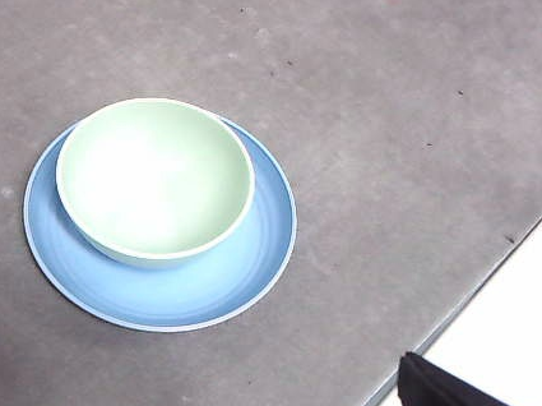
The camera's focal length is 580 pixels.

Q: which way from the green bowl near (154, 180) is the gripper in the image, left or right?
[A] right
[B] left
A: A
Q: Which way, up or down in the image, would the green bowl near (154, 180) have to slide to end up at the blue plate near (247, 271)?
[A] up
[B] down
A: B
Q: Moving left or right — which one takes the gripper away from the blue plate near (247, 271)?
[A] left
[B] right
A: A
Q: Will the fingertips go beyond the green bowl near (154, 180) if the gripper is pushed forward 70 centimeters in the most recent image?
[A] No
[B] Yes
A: B
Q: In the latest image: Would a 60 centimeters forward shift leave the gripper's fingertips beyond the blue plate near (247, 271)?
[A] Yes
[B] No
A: A
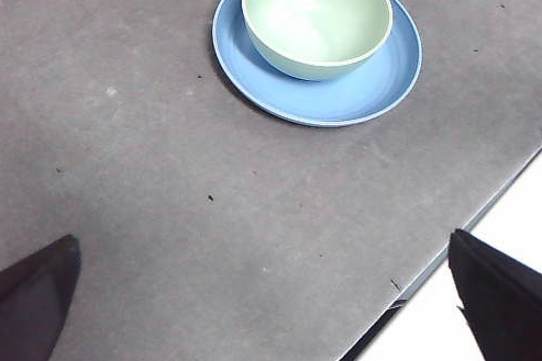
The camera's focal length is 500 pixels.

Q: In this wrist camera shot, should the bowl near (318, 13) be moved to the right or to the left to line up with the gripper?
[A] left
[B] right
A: A
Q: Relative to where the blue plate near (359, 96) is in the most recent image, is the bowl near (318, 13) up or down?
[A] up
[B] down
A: A
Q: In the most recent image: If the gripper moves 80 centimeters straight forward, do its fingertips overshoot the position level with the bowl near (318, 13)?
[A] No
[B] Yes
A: B
